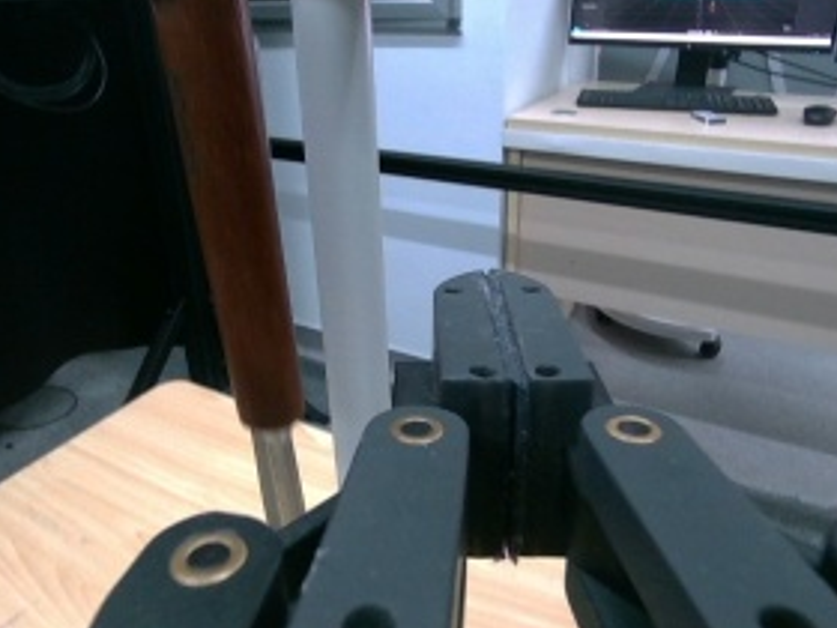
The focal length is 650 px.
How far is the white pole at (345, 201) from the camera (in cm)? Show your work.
Physical size ≈ 1.9 cm
Endpoints: (309, 204), (380, 200)
Size in pixels = √((380 − 309)² + (204 − 200)²) = 71 px
Distance = focal length × physical size / size in pixels = 650 × 1.9 / 71 = 17.4 cm
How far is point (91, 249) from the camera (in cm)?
158.5
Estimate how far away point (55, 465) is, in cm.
60.8
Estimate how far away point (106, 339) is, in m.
1.701
